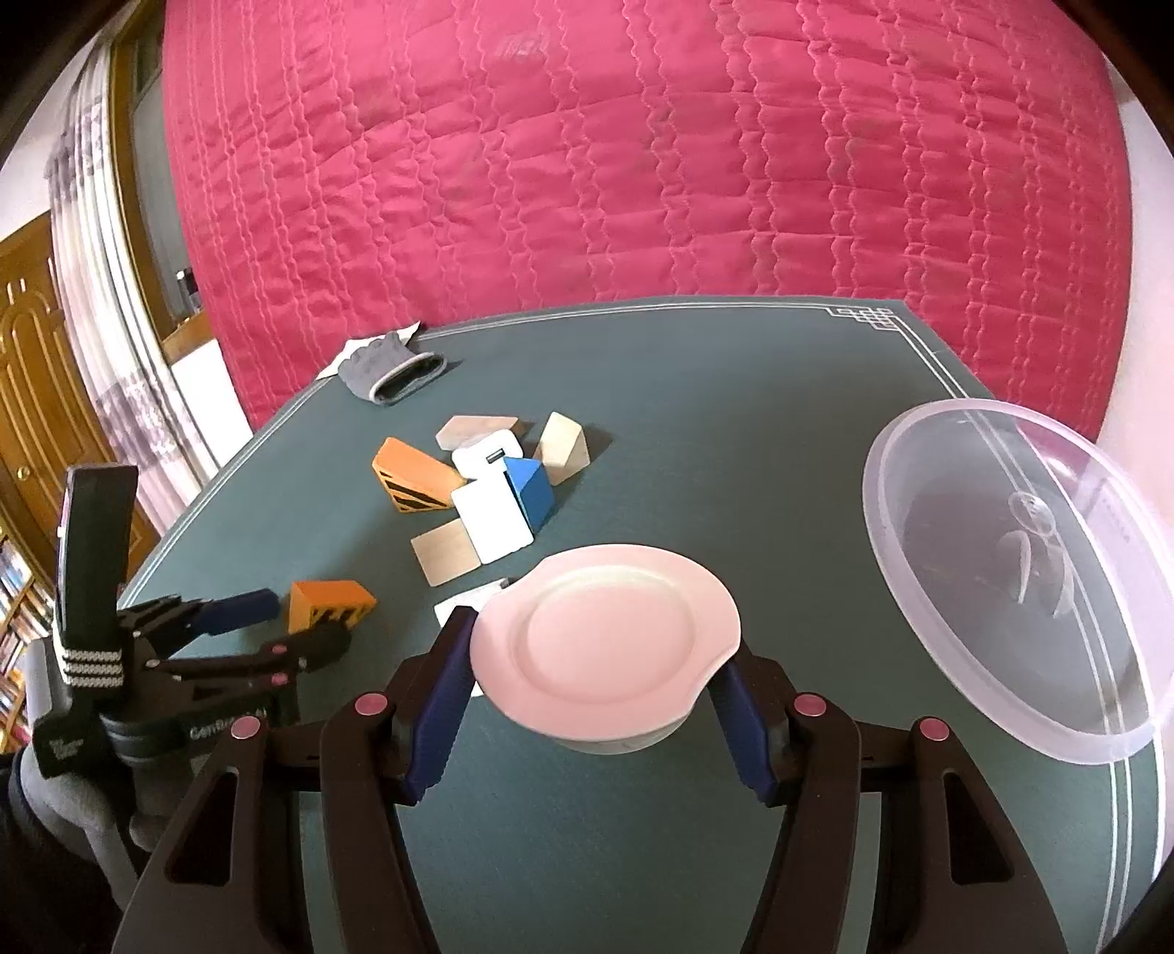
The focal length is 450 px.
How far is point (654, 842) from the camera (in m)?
0.117
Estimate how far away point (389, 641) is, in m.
0.200
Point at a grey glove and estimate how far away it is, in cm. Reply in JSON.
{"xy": [389, 382], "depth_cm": 41.1}
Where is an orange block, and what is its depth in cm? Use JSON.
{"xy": [344, 601], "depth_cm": 20.1}
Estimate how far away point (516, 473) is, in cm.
23.5
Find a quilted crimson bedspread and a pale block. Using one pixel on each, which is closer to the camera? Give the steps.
Quilted crimson bedspread: at (376, 164), depth ≈ 44.4 cm
Pale block: at (446, 555), depth ≈ 22.6 cm
Compare the depths: 22.6 < 44.4
Answer: pale block
